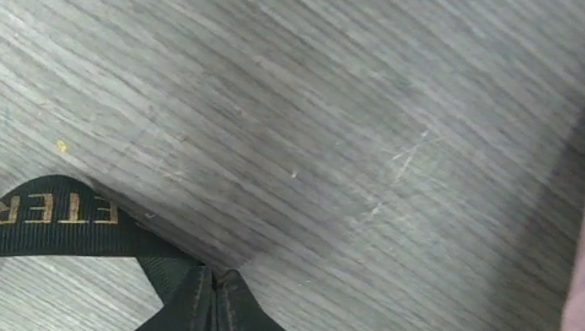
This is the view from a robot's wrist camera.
| far object the point at column 577, row 269 vs the point at column 477, row 261 | the point at column 477, row 261 |
| 3D distance between the point at column 389, row 147 and the point at column 412, row 112 | 0.4 in |
| Euclidean distance the point at column 503, row 296 to the point at column 577, row 269 | 1.4 in |
| viewer distance to the point at column 487, row 75 | 5.4 in |
| the point at column 503, row 296 camera range | 6.2 in |
| camera range to the point at column 412, row 112 | 5.5 in |
| the point at column 389, row 147 observed depth | 5.6 in |
